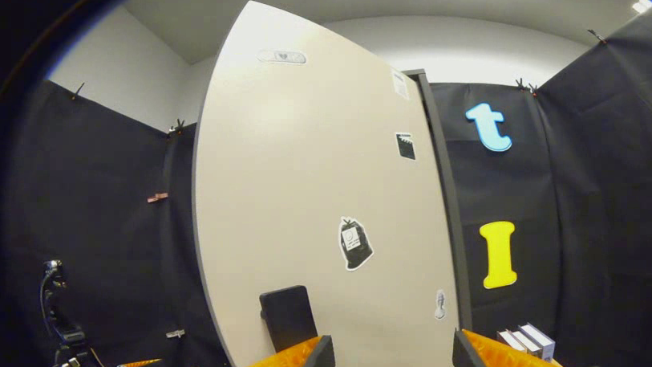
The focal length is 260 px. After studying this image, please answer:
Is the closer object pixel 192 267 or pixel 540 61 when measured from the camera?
pixel 192 267

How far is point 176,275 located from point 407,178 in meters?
0.887

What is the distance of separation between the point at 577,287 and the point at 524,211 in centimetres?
48.5

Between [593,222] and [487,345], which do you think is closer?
[487,345]

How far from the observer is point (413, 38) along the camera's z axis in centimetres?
132.2

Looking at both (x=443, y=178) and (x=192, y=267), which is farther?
(x=192, y=267)

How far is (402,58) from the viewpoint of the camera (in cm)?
127.0

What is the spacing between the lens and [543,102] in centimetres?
94.1

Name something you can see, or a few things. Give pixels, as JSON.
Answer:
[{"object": "black door handle", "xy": [287, 316]}]

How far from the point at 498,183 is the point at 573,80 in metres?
0.693

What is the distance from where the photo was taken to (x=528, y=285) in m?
0.799

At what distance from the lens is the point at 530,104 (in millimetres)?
1010

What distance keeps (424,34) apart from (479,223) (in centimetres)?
137.2

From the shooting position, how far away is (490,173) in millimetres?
971

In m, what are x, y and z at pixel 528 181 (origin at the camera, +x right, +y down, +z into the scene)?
(0.908, -0.045, 0.912)

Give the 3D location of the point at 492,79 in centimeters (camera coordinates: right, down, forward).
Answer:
(86.9, -71.1, 112.3)

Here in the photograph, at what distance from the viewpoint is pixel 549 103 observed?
0.884m

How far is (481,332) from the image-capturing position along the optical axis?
2.655ft
